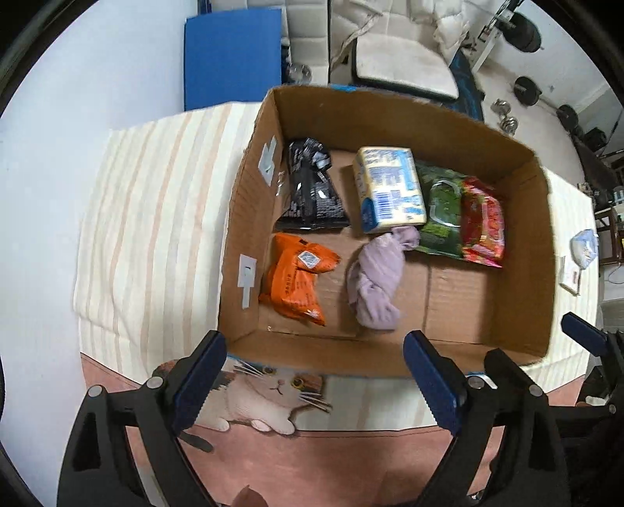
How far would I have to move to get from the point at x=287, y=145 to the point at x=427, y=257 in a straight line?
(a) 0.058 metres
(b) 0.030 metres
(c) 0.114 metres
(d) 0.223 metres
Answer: d
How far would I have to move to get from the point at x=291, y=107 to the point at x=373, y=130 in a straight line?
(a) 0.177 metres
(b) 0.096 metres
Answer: b
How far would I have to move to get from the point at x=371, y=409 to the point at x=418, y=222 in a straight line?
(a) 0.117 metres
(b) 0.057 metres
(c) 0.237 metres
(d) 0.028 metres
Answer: c
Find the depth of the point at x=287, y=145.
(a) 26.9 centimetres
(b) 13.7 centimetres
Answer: a
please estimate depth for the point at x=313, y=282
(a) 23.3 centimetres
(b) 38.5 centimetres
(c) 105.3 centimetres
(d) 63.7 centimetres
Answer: a
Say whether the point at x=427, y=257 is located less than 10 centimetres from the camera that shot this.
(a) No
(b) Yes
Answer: a
